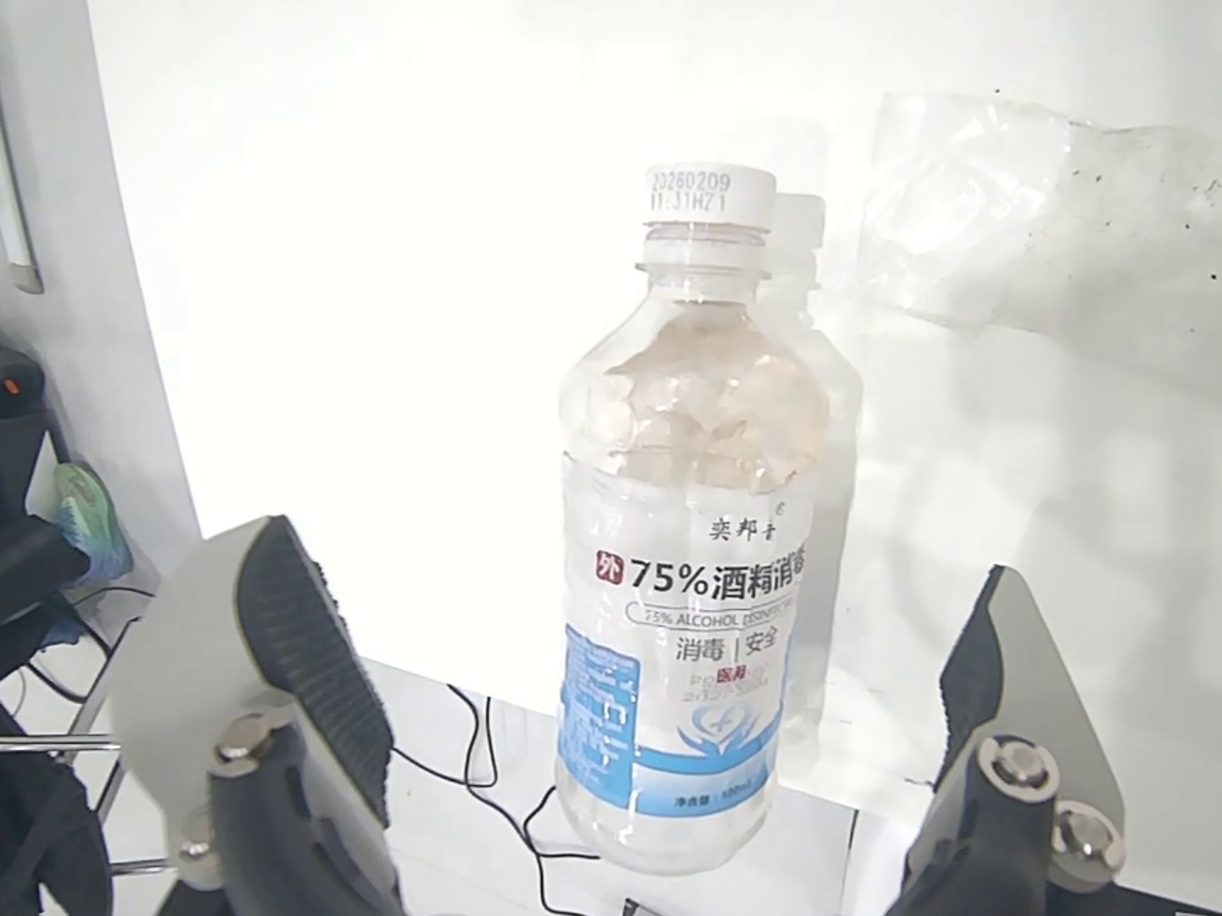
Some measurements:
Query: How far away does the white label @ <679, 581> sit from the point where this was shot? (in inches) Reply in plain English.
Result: The distance from the camera to the white label @ <679, 581> is 6.0 in.
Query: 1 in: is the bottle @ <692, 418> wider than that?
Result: Yep.
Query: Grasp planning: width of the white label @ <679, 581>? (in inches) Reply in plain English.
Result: The real width of the white label @ <679, 581> is roughly 2.2 in.
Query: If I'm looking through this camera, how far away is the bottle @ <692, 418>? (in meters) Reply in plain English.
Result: From the lens, the bottle @ <692, 418> is about 0.148 m away.
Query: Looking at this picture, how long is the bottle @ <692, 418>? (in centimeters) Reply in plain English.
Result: The maximum extent of the bottle @ <692, 418> is roughly 17.5 cm.
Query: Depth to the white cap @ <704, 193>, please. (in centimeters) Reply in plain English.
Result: The white cap @ <704, 193> is at a depth of 13.8 cm.
